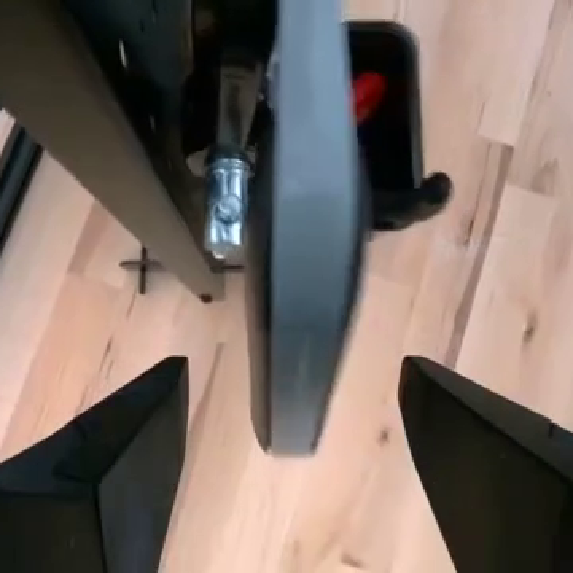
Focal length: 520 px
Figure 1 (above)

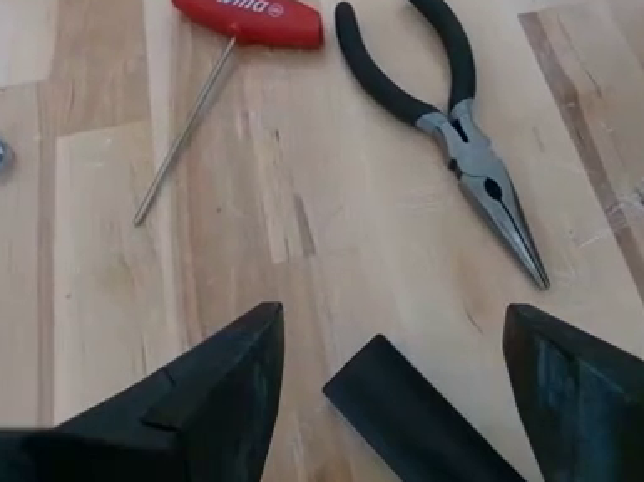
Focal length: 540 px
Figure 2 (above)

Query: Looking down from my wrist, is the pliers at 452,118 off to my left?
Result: No
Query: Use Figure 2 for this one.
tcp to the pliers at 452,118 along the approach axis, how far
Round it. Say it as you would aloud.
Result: Thirteen centimetres
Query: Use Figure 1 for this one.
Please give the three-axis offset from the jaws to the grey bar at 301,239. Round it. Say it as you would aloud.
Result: Zero centimetres left, four centimetres up, three centimetres back
